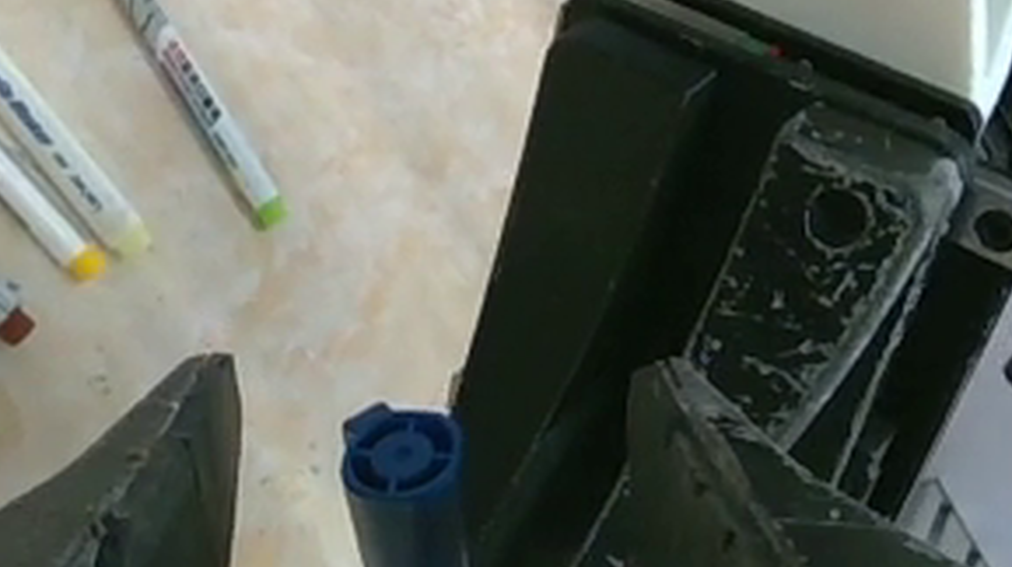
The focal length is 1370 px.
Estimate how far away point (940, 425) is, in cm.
20.6
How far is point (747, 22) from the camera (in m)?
0.193
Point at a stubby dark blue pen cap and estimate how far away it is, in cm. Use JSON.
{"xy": [400, 453], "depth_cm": 12.8}
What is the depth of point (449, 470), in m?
0.129
